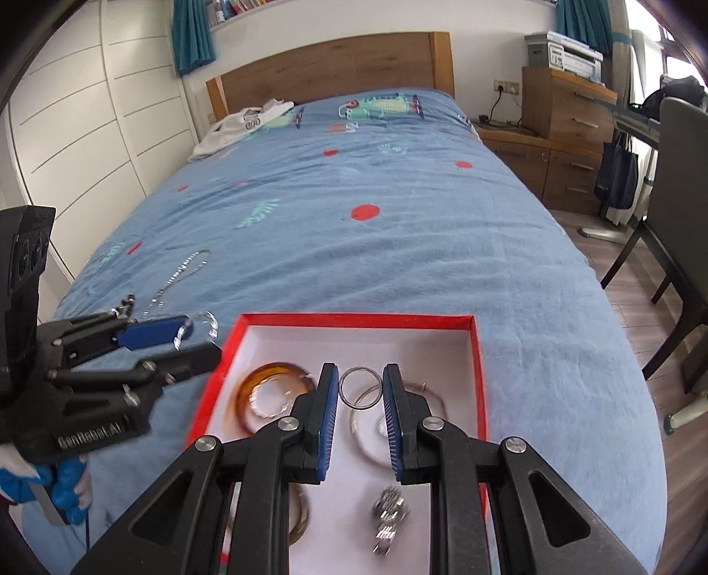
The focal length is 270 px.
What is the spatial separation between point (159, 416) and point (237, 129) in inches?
55.70

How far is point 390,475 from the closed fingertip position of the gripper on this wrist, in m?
0.09

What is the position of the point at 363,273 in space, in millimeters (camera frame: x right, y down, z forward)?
(4, -31, 296)

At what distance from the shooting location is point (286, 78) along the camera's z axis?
1.21m

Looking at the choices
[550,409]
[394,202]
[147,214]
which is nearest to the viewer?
[550,409]

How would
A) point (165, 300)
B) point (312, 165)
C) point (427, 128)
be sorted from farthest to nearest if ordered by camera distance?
1. point (427, 128)
2. point (312, 165)
3. point (165, 300)

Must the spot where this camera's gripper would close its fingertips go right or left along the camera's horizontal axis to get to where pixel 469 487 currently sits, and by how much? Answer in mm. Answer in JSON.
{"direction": "right", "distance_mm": 24}

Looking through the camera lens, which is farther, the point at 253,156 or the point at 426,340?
the point at 253,156

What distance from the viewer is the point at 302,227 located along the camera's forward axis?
393 millimetres

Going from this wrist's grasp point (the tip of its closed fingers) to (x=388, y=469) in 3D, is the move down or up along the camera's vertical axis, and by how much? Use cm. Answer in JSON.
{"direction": "down", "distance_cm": 7.8}

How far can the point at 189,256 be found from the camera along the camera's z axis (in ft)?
1.27

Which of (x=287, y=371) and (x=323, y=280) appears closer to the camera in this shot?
(x=287, y=371)

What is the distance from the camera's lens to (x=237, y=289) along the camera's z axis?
311 mm

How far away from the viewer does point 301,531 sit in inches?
5.17

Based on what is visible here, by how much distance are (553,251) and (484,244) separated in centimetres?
10.6

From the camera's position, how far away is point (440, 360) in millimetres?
203

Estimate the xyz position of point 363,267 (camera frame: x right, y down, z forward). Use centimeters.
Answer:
(0.4, -3.8, 30.3)

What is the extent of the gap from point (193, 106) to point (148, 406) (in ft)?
7.54

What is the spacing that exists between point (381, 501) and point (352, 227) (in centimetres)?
32.7

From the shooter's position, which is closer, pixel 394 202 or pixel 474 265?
pixel 474 265

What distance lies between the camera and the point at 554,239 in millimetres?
315

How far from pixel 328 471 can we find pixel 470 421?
0.343 ft

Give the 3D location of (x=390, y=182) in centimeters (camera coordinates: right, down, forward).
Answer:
(5.7, -22.0, 47.1)

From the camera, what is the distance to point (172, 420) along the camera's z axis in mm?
196

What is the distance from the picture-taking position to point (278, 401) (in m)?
0.21

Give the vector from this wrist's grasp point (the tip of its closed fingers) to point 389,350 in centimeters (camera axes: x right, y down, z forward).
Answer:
(2.3, 0.4, 9.4)

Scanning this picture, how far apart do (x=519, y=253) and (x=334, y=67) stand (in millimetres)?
1600
